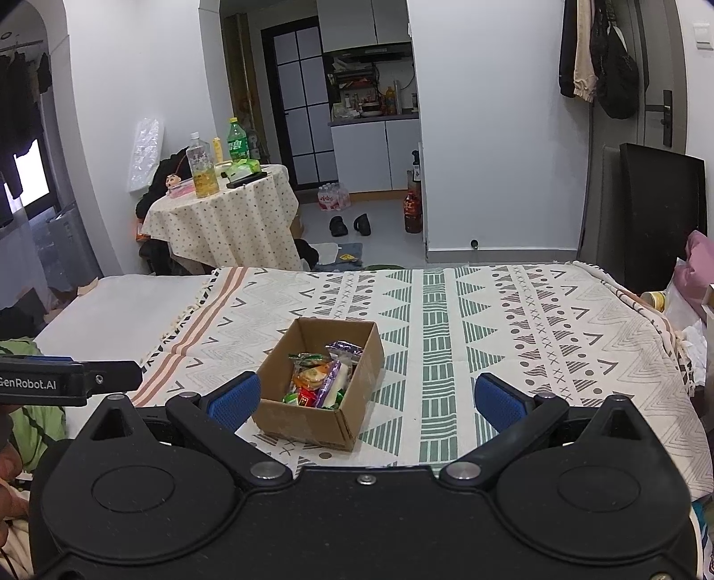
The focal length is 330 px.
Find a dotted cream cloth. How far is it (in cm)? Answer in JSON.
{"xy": [241, 226], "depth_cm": 104.0}
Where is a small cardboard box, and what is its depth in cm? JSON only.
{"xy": [328, 428], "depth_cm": 39.9}
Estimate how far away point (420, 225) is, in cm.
212.4
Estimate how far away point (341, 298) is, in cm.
80.8
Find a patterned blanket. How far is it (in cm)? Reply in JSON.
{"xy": [558, 329], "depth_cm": 58.5}
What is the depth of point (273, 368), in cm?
50.5
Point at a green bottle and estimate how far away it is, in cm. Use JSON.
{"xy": [236, 138], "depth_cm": 108.8}
